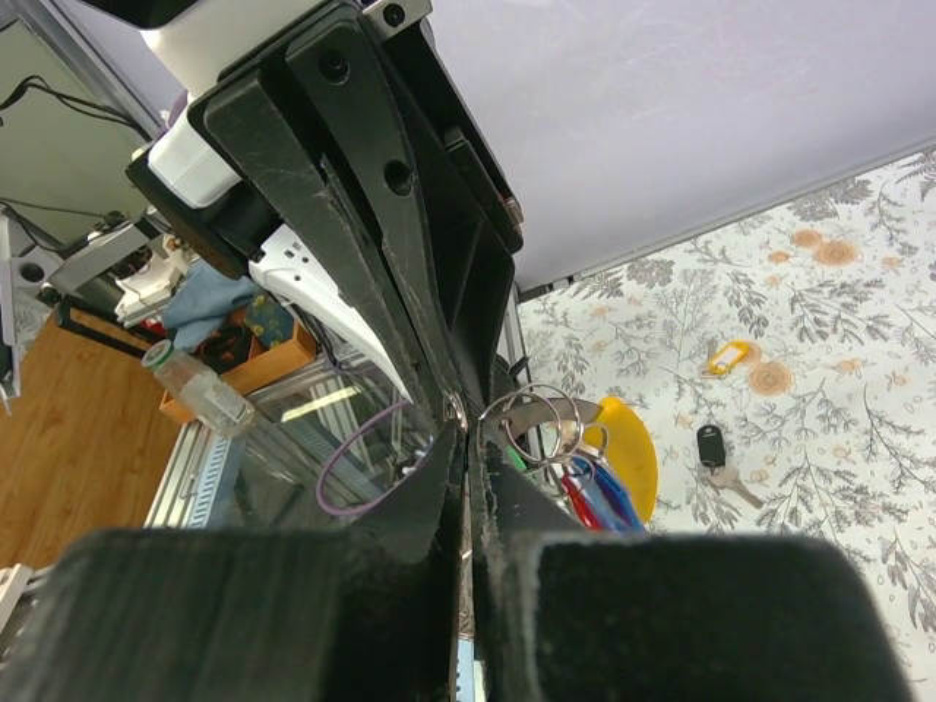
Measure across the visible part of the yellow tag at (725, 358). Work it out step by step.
Actual size ≈ 4.8 cm
Opposite edges: (710, 372), (744, 342)
Size in the image = sqrt((744 - 710)^2 + (372 - 342)^2) = 45 px
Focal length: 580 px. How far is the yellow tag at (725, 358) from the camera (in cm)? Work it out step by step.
Depth = focal length * actual size / size in the image = 580 * 4.8 / 45 = 61.9 cm
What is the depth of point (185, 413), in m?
0.905
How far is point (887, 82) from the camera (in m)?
0.670
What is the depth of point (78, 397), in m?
1.923
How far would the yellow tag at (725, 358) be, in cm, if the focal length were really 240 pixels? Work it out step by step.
Depth = focal length * actual size / size in the image = 240 * 4.8 / 45 = 25.6 cm
